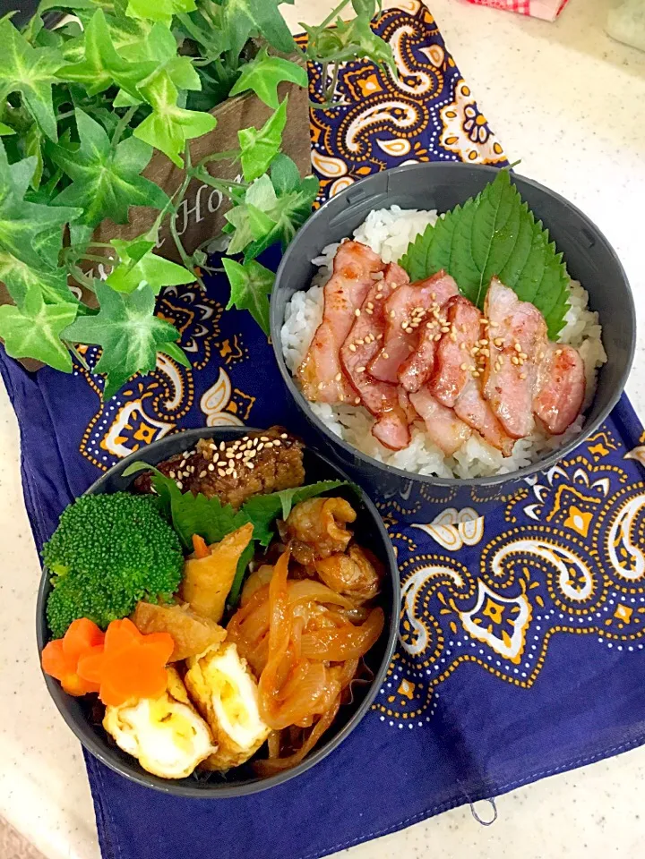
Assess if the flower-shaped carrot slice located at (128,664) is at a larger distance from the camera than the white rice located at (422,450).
No
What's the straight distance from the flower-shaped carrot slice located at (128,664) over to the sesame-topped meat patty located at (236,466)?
81 mm
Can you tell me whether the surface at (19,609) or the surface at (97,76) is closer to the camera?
The surface at (97,76)
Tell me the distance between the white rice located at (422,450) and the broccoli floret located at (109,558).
116 mm
